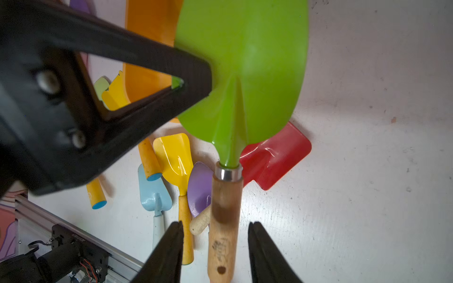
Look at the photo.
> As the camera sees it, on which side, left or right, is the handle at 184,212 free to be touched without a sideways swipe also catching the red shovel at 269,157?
Left.
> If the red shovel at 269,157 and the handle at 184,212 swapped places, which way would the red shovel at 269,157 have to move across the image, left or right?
Left.
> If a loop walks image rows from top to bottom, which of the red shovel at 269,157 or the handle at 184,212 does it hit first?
The red shovel.
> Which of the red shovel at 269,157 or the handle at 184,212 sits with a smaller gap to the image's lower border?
The handle.
